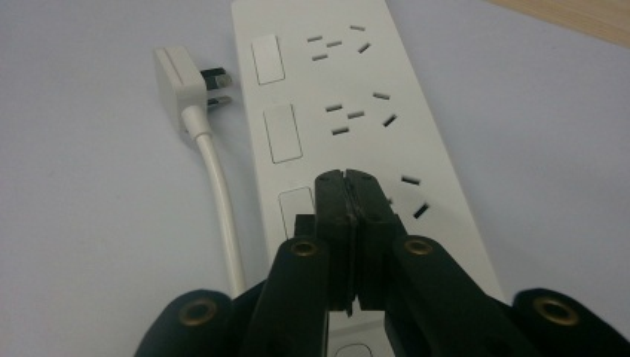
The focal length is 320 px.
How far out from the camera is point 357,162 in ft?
0.468

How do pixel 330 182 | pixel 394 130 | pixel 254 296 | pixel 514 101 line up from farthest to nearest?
1. pixel 514 101
2. pixel 394 130
3. pixel 330 182
4. pixel 254 296

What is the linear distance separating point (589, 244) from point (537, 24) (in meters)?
0.127

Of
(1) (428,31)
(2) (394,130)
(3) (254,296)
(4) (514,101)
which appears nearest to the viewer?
(3) (254,296)

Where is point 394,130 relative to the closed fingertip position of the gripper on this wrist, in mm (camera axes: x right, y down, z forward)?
(27, -28, 34)

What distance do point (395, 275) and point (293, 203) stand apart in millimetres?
75

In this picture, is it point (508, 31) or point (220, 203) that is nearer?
point (220, 203)

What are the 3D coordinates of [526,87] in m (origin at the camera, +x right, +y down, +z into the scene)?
(0.115, -0.049, 0.173)

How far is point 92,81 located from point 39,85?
3.8 centimetres

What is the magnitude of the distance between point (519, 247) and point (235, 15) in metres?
0.189

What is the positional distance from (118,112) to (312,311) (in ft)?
0.641

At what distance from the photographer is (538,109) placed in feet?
0.551

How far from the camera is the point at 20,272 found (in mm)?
166

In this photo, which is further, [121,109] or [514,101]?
[121,109]

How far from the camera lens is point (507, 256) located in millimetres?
144

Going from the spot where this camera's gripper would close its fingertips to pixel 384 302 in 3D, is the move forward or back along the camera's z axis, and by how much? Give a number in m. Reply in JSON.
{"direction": "back", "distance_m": 0.036}

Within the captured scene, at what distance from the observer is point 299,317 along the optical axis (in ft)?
0.178

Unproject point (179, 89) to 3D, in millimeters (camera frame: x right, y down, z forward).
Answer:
(-65, -42, 154)

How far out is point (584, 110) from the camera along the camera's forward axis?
0.165 m

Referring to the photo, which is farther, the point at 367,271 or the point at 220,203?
the point at 220,203

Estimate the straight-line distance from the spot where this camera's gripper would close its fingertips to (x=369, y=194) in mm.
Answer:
28

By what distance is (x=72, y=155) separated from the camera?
189mm

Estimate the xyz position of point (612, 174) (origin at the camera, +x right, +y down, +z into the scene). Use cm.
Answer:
(14.1, -0.2, 15.2)

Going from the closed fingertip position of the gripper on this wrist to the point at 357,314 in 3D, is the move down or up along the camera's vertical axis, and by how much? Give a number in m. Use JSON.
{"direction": "down", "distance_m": 0.040}

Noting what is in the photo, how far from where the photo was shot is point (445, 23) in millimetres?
194

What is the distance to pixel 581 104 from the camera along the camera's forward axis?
166mm

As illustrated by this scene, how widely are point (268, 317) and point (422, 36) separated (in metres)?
0.190
